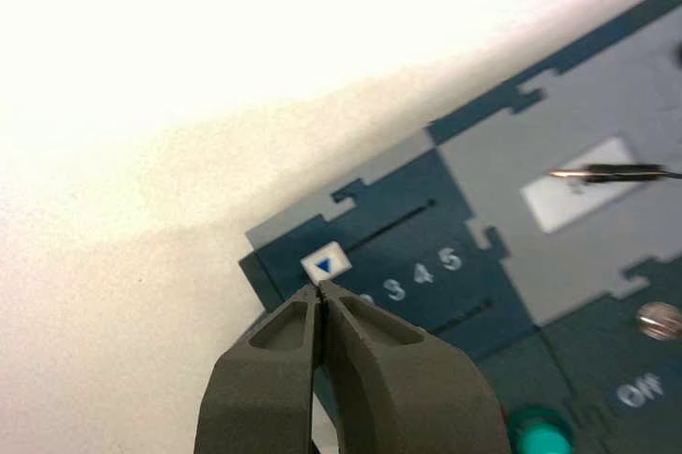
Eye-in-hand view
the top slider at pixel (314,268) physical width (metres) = 0.020
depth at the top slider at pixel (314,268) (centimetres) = 19.5
